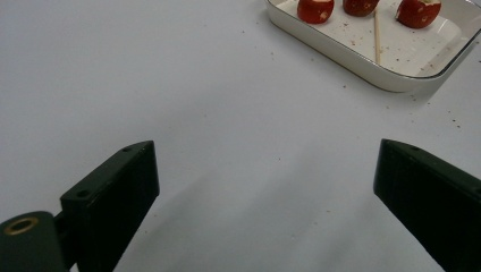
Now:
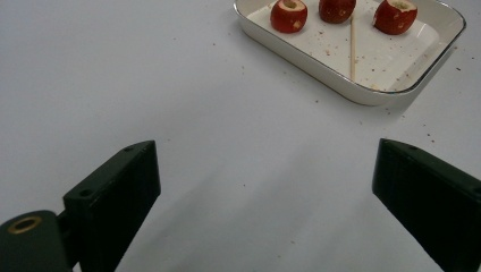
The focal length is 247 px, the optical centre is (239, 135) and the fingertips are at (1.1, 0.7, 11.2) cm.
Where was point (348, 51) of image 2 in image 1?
[372, 42]
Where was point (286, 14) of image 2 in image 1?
[313, 4]
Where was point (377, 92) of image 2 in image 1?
[405, 77]
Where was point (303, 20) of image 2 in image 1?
[329, 11]
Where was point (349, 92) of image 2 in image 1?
[377, 78]
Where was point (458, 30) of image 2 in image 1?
[480, 26]
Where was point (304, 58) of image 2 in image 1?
[332, 44]
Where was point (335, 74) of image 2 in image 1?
[363, 59]
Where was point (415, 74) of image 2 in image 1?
[439, 64]
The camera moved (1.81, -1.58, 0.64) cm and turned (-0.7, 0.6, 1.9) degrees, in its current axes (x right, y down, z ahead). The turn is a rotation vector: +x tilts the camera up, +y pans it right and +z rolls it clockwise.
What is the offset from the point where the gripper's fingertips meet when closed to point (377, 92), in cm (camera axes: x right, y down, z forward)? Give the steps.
In image 1: (405, 77)
Lens distortion: small
Without the rotation = (405, 77) rotated by (0.7, -0.6, -1.9) degrees = (400, 69)
Disparity in x = 400 - 377 = 23 px
Pixels from centre = 400 - 239 = 161 px
Depth = (focal length * move right - pixels from centre * move ahead) / disparity = (247 * 1.81 - 161 * 0.64) / 23 = (447.07 - 103.04) / 23 = 344.03 / 23 = 15.0 cm
Right of the camera = (x - centre x) * depth / focal length = (377 - 239) * 15.0 / 247 = 8.4 cm
Down from the camera = (y - centre y) * depth / focal length = (92 - 135) * 15.0 / 247 = -2.6 cm
Offset = (right, down, depth) - fingertips = (8.4, -2.6, 15.0) - (1.1, 0.7, 11.2) = (7.3, -3.3, 3.8) cm
Would the fingertips close on that exact spot? no
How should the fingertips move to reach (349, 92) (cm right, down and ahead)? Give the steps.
In image 1: (377, 78)
Lens distortion: small
Without the rotation = (377, 78) rotated by (0.7, -0.6, -1.9) degrees = (372, 71)
Disparity in x = 372 - 349 = 23 px
Pixels from centre = 372 - 239 = 133 px
Depth = (focal length * move right - pixels from centre * move ahead) / disparity = (247 * 1.81 - 133 * 0.64) / 23 = (447.07 - 85.12) / 23 = 361.95 / 23 = 15.7 cm
Right of the camera = (x - centre x) * depth / focal length = (349 - 239) * 15.7 / 247 = 7.0 cm
Down from the camera = (y - centre y) * depth / focal length = (92 - 135) * 15.7 / 247 = -2.7 cm
Offset = (right, down, depth) - fingertips = (7.0, -2.7, 15.7) - (1.1, 0.7, 11.2) = (5.9, -3.4, 4.5) cm
Would the fingertips close on that exact spot? no
